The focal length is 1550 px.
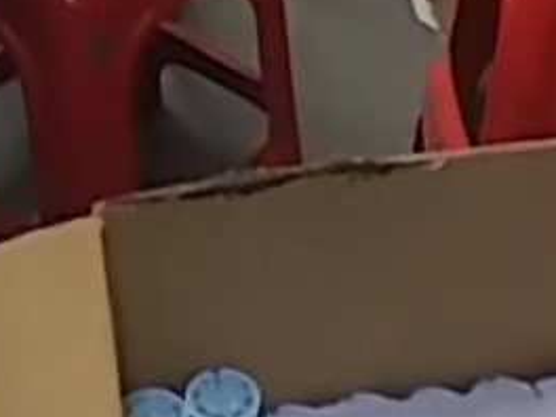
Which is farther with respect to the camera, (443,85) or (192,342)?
(443,85)

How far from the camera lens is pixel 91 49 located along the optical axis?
55.91 inches

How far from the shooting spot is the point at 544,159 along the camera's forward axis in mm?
1128

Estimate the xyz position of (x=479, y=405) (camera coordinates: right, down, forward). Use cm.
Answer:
(16.2, 15.9, 127.1)

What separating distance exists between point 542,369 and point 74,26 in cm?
51.0

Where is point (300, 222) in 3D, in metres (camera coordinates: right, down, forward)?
(0.016, 0.010, 1.138)

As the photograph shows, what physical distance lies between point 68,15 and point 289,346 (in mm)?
375

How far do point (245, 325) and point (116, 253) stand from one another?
13.8 centimetres

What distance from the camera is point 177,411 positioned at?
1202 mm

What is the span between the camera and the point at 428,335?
1.269 m

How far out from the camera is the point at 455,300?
1237 millimetres

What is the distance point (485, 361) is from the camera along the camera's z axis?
4.252 ft

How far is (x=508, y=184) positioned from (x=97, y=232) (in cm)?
30.9

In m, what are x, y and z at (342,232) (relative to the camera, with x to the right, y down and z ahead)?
(0.048, 0.018, 1.158)

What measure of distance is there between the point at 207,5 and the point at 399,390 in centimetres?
68.6

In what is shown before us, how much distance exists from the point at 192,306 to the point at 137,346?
0.060 metres

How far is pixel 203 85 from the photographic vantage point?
1.967m

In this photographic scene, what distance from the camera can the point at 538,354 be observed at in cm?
130.3

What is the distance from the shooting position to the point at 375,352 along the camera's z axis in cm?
126.3
